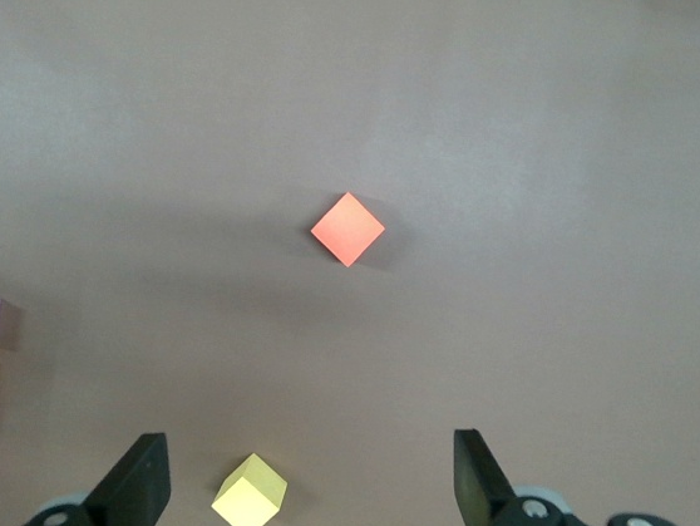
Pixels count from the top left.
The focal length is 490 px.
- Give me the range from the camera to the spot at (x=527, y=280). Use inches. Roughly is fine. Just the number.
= 24
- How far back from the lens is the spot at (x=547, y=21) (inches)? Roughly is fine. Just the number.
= 22
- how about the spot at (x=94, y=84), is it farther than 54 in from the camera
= No
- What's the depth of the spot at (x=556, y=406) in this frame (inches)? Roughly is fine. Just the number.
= 25
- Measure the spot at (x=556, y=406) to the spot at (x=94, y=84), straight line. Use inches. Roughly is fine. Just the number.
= 28
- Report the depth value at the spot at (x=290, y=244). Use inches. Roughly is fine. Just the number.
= 24
